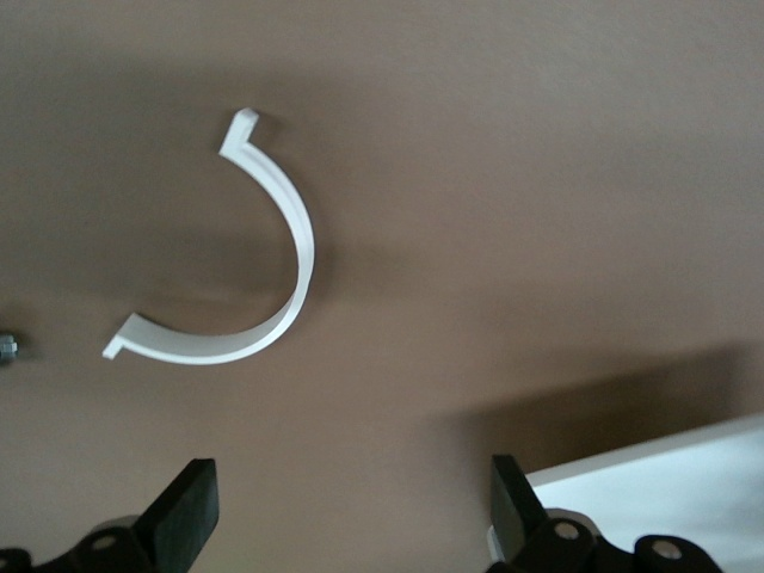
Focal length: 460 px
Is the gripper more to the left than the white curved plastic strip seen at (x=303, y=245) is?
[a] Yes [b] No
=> [b]
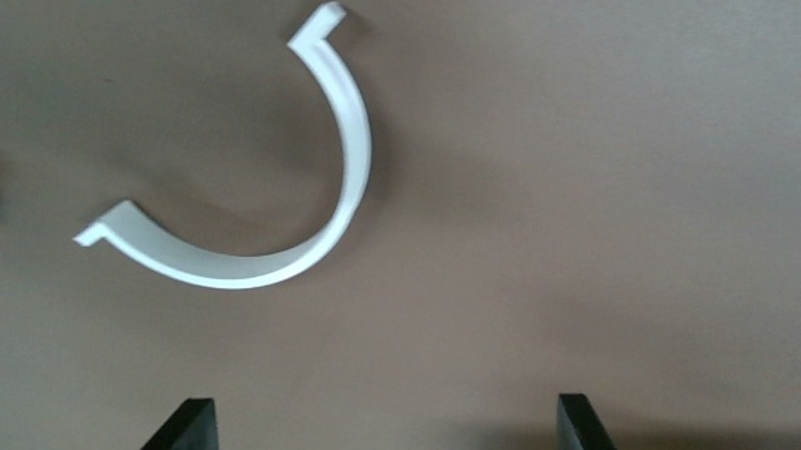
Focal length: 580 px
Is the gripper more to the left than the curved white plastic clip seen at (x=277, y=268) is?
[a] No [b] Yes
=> [a]
